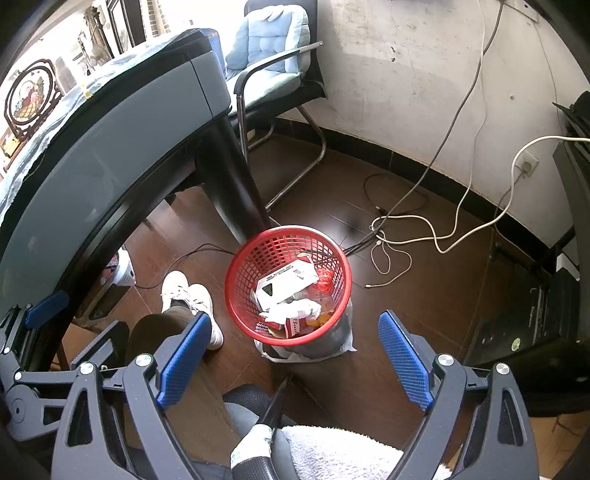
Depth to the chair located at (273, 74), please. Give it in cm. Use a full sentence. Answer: Along the camera's viewing axis, the chair located at (273, 74) is 64.8 centimetres out.
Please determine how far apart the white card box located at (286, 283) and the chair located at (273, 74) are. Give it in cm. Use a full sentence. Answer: The 3D distance between the white card box located at (286, 283) and the chair located at (273, 74) comes to 75.2 centimetres.
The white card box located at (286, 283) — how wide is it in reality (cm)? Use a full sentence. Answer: The physical width of the white card box located at (286, 283) comes out to 5.5 centimetres.
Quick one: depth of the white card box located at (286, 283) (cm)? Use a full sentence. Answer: Relative to the camera, the white card box located at (286, 283) sits at a depth of 40.6 centimetres.
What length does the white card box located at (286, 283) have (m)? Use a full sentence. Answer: The real-world length of the white card box located at (286, 283) comes to approximately 0.125 metres.
